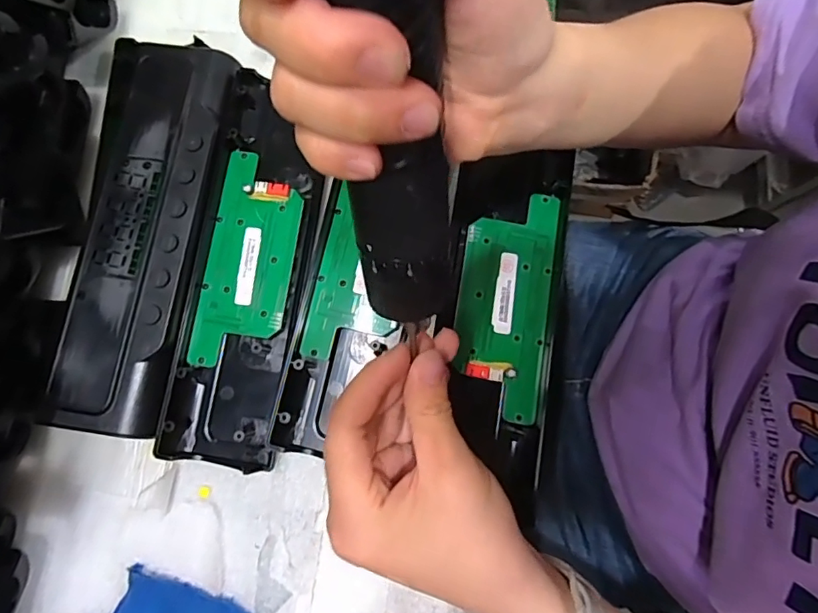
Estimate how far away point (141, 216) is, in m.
0.311
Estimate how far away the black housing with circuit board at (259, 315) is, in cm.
32.7
